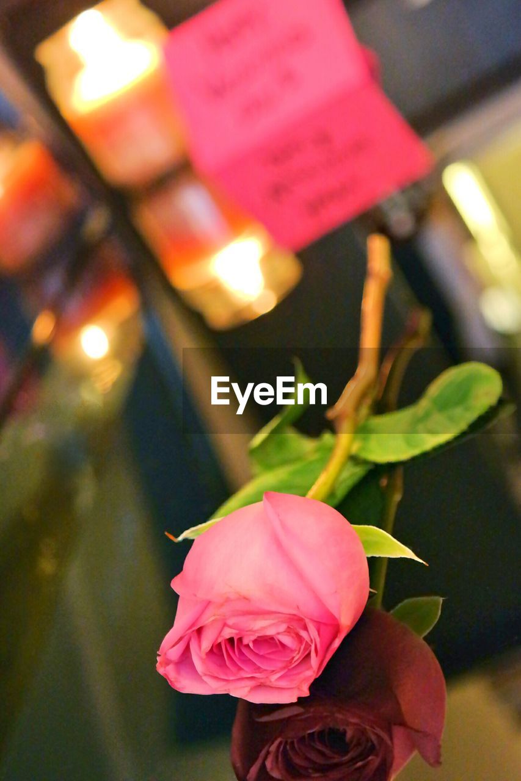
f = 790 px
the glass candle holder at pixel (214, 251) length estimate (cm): 8.7
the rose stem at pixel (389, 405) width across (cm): 0.6
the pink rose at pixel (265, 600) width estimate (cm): 5.9
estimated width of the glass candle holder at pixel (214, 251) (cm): 5.2
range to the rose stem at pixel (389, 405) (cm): 29.8
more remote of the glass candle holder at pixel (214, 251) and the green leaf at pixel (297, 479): glass candle holder
